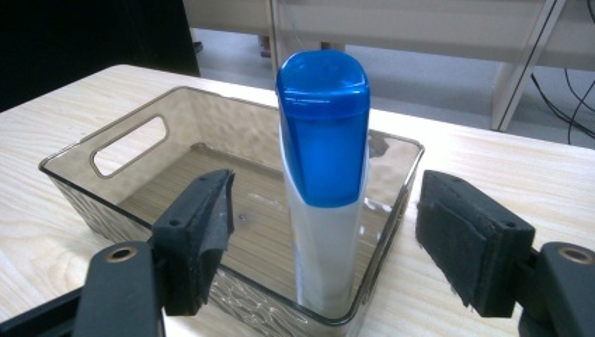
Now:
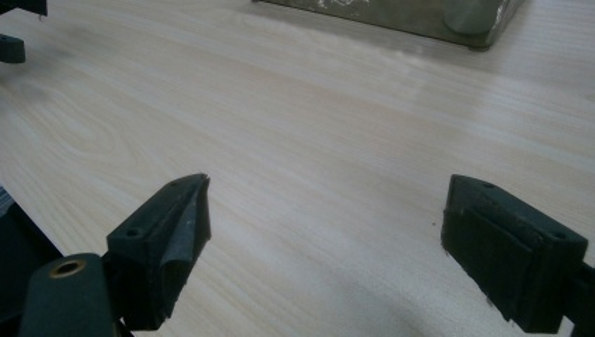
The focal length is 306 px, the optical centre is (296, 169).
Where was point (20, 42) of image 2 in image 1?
out of view
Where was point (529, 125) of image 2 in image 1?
out of view
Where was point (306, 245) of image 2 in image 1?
out of view
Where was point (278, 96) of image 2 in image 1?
out of view
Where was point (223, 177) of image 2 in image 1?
out of view
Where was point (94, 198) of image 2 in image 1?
out of view
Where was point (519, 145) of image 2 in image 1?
out of view
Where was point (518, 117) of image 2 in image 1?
out of view
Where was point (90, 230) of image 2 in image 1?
out of view
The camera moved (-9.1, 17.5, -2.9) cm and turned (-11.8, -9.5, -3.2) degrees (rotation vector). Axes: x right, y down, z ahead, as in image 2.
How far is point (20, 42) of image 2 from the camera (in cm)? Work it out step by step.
In image 1: out of view, so can't triangulate
Depth ≈ 25.9 cm
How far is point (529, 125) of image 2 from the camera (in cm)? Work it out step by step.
In image 1: out of view, so can't triangulate
Depth ≈ 18.2 cm
